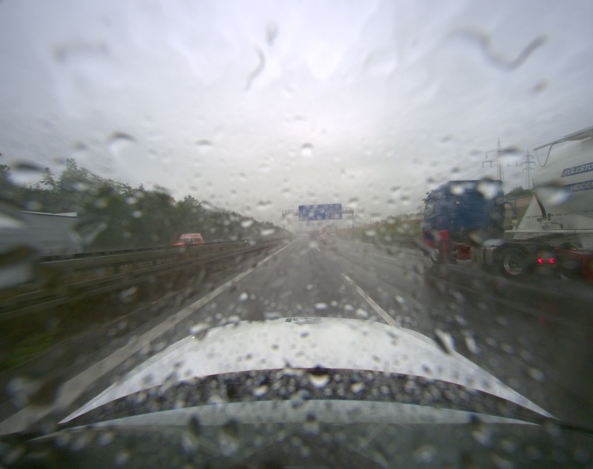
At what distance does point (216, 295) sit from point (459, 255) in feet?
30.1

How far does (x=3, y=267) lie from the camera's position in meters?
3.13

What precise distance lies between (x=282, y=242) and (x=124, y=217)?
39.1 metres

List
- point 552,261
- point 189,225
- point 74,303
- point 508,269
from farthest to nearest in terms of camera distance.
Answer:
point 189,225 > point 508,269 > point 552,261 > point 74,303

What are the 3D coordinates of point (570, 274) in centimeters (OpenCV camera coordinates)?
(636, 96, 523)

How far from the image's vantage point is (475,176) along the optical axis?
884 cm

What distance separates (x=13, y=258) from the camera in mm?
5784

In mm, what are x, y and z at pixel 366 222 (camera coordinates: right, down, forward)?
(19395, -3026, 64975)

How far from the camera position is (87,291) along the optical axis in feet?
13.6

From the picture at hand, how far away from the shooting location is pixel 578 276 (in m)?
5.11

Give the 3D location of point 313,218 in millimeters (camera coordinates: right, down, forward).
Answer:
(3720, -4429, 66857)

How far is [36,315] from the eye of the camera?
349cm

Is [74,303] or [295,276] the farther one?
[295,276]

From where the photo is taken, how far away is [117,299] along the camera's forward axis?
4873mm

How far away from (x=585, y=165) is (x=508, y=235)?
14.2 ft

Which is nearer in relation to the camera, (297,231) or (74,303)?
(74,303)

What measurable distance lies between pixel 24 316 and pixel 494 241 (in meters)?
13.3

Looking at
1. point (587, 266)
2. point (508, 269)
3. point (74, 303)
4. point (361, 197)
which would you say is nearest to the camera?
point (74, 303)

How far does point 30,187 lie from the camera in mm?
25997

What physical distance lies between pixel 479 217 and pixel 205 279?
1072cm

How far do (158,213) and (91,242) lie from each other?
30.8m

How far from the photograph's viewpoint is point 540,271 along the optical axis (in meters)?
5.84

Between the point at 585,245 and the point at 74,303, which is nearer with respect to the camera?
the point at 74,303
